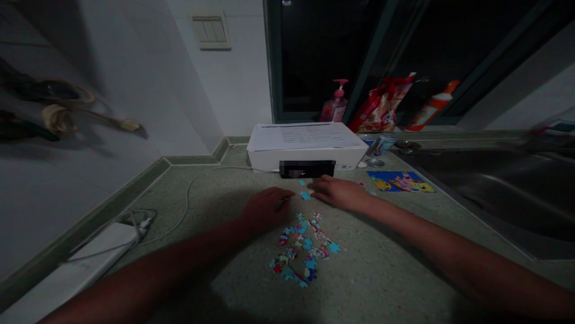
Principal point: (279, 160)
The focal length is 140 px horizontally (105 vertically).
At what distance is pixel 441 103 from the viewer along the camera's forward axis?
51.7cm

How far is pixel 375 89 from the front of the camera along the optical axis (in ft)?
1.679

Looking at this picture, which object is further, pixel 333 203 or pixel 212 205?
pixel 212 205

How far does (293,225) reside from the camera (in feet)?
1.041

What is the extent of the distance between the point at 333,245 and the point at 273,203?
162 millimetres

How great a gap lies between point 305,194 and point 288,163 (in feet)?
0.440

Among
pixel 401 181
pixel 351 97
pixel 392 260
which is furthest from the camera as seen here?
pixel 351 97

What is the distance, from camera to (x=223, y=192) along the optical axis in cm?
40.9

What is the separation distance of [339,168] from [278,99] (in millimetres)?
470

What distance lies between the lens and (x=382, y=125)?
0.548m

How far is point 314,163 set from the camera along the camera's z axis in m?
0.426

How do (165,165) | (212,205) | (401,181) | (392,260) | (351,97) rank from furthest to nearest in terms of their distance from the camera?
1. (351,97)
2. (165,165)
3. (401,181)
4. (212,205)
5. (392,260)

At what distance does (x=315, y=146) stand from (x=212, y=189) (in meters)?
0.351

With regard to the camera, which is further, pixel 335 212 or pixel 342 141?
pixel 342 141

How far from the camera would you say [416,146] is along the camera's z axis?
549 millimetres

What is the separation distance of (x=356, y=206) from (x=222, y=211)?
315 mm

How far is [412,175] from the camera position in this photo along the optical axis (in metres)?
0.447

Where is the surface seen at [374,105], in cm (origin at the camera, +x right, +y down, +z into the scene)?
(35.9, -27.8, 52.7)

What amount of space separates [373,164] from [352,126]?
278 millimetres

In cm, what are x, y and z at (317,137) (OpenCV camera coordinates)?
(11.8, -10.0, 44.1)

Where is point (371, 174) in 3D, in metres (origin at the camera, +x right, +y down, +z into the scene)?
(0.300, 0.056, 0.453)

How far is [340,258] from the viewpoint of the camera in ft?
0.856

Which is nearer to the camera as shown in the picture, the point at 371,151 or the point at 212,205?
the point at 212,205
